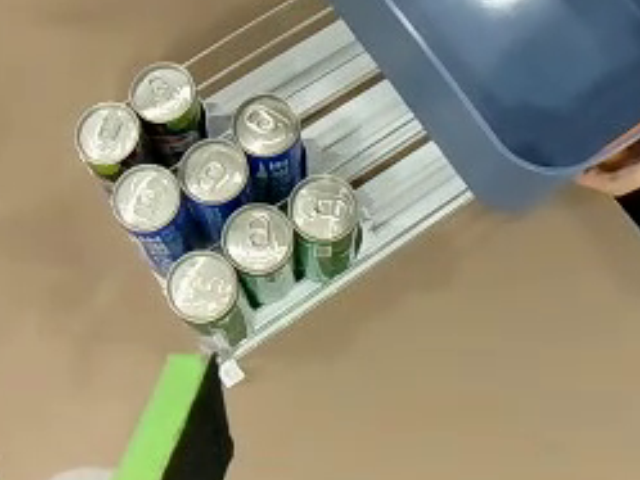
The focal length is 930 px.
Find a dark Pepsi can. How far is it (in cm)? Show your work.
Position in the image: (214, 165)
Endpoints: (204, 143), (227, 219)
Size in pixels = sqrt((227 - 204)**2 + (219 - 143)**2) = 79 px
True size ~ 5.9 cm
Depth = focal length * true size / size in pixels = 930 * 5.9 / 79 = 69.5 cm
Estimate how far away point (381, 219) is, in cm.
80.4
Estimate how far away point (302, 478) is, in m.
0.713
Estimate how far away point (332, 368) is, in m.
0.752
